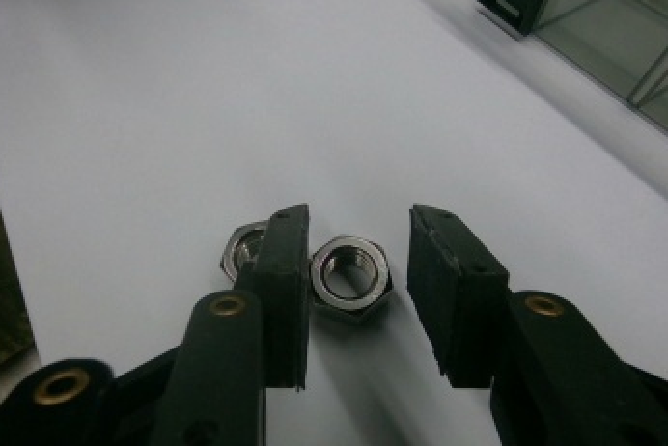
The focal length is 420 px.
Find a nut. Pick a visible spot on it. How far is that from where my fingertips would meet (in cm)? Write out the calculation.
Where the fingertips would meet: at (356, 245), depth ≈ 11.2 cm
Nut: at (348, 251), depth ≈ 10.0 cm
Ahead = object depth − fingertip depth = 10.0 − 11.2 = -1.2 cm
Right of the fingertips ≈ -0.3 cm
Down from the fingertips ≈ 0.1 cm
Straight-line distance = √(ahead² + right² + down²) = √((-1.2)² + (-0.3)² + 0.1²) = 1.2 cm
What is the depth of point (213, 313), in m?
0.07
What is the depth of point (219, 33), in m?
0.18
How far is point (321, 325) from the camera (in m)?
0.11
